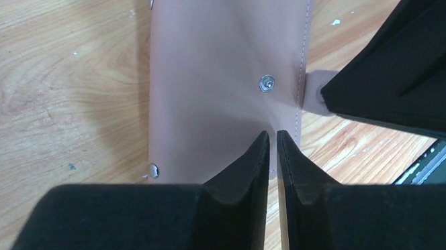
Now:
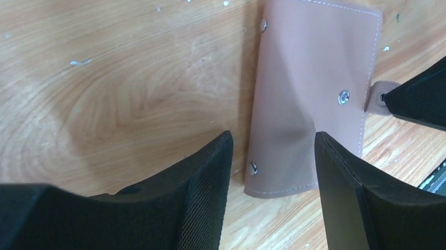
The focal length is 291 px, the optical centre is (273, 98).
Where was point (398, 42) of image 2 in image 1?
[352, 14]
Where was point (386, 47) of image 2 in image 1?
[336, 21]
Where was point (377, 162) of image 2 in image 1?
[338, 154]
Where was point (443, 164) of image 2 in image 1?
[431, 150]
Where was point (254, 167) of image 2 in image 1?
[155, 169]
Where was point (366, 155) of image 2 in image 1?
[322, 147]
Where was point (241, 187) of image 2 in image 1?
hidden
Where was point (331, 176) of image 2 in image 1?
on the gripper
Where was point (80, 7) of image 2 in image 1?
out of view
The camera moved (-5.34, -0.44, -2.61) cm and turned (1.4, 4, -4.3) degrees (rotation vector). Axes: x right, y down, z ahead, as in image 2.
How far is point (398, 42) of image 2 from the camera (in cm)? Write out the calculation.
Match in image 1: (352, 14)
Lens distortion: small
Without the rotation = (352, 14) rotated by (-1.4, -4, 4.3) degrees = (336, 28)
Parallax in x = 336 − 398 = -62 px
Pixels from centre = 336 − 273 = 63 px
Depth = (focal length × move right − pixels from centre × move ahead) / parallax = (291 × (-5.34) − 63 × (-2.61)) / (-62) = (-1553.94 − (-164.43)) / (-62) = -1389.51 / (-62) = 22.4 cm
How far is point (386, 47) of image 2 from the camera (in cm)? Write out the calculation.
Match in image 1: (336, 21)
Lens distortion: small
Without the rotation = (336, 21) rotated by (-1.4, -4, 4.3) degrees = (320, 34)
Parallax in x = 320 − 386 = -66 px
Pixels from centre = 320 − 273 = 47 px
Depth = (focal length × move right − pixels from centre × move ahead) / parallax = (291 × (-5.34) − 47 × (-2.61)) / (-66) = (-1553.94 − (-122.67)) / (-66) = -1431.27 / (-66) = 21.7 cm
